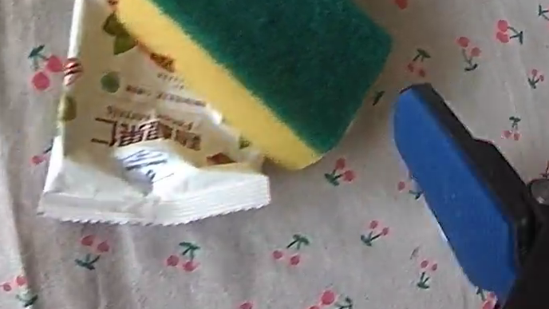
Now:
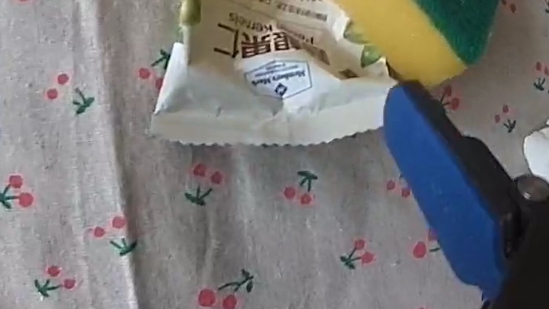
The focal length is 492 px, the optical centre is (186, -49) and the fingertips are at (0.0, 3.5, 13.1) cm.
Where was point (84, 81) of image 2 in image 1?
out of view
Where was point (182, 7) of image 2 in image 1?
[60, 106]
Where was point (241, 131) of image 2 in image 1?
[112, 211]
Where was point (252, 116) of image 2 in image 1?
[125, 198]
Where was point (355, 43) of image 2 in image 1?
[232, 127]
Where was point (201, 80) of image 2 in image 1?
[76, 168]
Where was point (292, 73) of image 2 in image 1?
[158, 160]
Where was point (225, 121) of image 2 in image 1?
[101, 202]
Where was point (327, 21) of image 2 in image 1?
[206, 108]
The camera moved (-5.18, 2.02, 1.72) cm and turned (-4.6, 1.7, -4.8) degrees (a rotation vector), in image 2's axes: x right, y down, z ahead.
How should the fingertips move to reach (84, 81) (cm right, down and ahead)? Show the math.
Same point in image 1: out of view, so can't triangulate
Depth by eye ≈ 14.4 cm
Right of the camera = (x - centre x) × depth / focal length = (84 - 186) × 14.4 / 492 = -3.0 cm
Down from the camera = (y - centre y) × depth / focal length = (81 - (-49)) × 14.4 / 492 = 3.8 cm
Offset = (right, down, depth) - fingertips = (-3.0, 3.8, 14.4) - (0.0, 3.5, 13.1) = (-3.0, 0.3, 1.3) cm
Between the fingers? maybe
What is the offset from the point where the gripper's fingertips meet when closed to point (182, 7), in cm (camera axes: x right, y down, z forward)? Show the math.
Same point in image 1: (60, 106)
Lens distortion: large, but it has little effect on this depth
Corrected for the turn = (60, 106) rotated by (4.6, -1.7, 4.8) degrees = (36, 53)
Disparity in x = 36 - 182 = -146 px
Pixels from centre = 36 - 186 = -150 px
Depth = (focal length × move right - pixels from centre × move ahead) / disparity = (492 × (-5.18) - (-150) × 1.72) / (-146) = (-2548.56 - (-258)) / (-146) = -2290.56 / (-146) = 15.7 cm
Right of the camera = (x - centre x) × depth / focal length = (182 - 186) × 15.7 / 492 = -0.1 cm
Down from the camera = (y - centre y) × depth / focal length = (7 - (-49)) × 15.7 / 492 = 1.8 cm
Offset = (right, down, depth) - fingertips = (-0.1, 1.8, 15.7) - (0.0, 3.5, 13.1) = (-0.1, -1.7, 2.6) cm
Between the fingers? no
